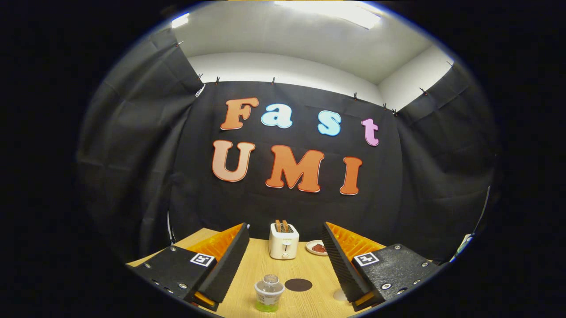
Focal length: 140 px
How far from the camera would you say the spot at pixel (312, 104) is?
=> 104.5 cm
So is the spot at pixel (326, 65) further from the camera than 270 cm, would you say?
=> no
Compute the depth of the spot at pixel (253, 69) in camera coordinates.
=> 149.1 cm
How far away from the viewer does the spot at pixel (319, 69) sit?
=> 172.4 cm
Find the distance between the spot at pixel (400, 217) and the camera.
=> 87.1 cm
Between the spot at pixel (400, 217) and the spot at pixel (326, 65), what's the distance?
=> 260.9 cm
